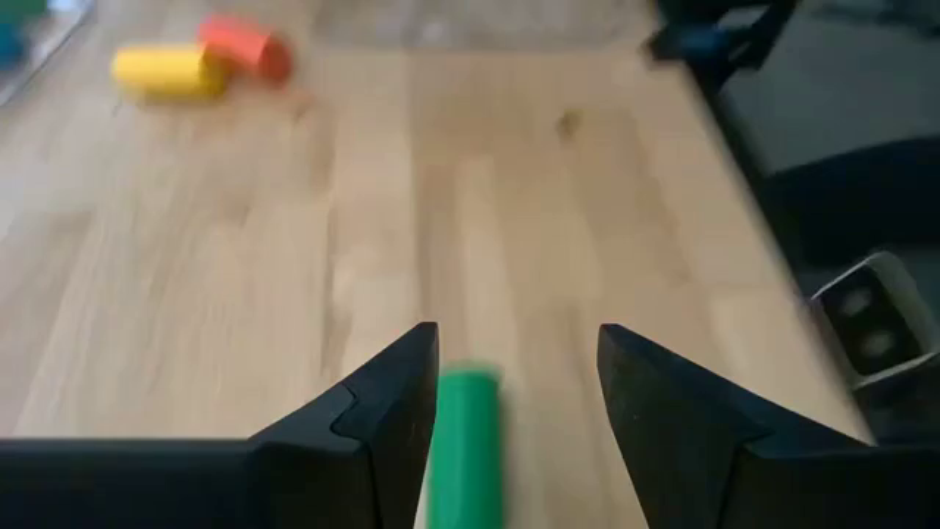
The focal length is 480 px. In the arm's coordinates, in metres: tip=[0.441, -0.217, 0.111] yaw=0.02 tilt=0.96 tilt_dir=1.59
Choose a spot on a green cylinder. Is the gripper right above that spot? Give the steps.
Green cylinder: pixel (467, 447)
Going straight down, the gripper lands at: (501, 452)
Offset right in the image ≈ -0.013 m
Offset up in the image ≈ 0.001 m
Image right, in the arm's axes = (cos(yaw), sin(yaw)) = (cos(0.02), sin(0.02)) = (1.000, 0.020)
Image up, in the arm's axes = (-sin(yaw), cos(yaw)) = (-0.020, 1.000)
Move = offset right × image right + offset up × image up = -0.013 × (1.000, 0.020) + 0.001 × (-0.020, 1.000) = (-0.013, 0.001) m
Goal = tip + move = (0.441, -0.217) + (-0.013, 0.001) = (0.428, -0.216) m
Distance to move = √((-0.013)² + 0.001²) = 0.013 m
Lined up (within 0.02 m)? 0.013 < 0.02, so yes
